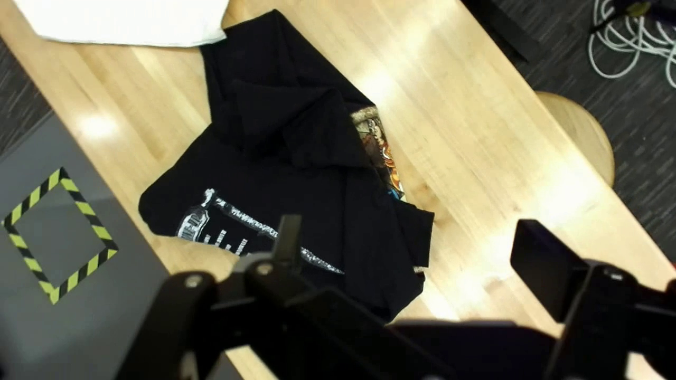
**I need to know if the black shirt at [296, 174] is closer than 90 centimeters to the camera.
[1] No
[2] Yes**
2

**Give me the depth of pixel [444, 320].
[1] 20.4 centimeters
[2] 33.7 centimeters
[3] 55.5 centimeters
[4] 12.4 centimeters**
3

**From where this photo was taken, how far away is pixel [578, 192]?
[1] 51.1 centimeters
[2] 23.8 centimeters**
1

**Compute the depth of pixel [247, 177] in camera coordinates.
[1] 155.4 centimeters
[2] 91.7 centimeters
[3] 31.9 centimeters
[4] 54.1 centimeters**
4

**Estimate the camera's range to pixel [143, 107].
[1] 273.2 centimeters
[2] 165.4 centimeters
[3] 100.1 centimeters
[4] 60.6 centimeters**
4

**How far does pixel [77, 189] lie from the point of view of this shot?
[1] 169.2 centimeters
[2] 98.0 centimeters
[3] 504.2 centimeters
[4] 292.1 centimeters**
1

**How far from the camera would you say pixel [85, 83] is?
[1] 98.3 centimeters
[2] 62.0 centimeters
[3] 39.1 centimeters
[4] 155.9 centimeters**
2

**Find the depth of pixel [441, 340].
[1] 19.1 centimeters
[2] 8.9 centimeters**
2

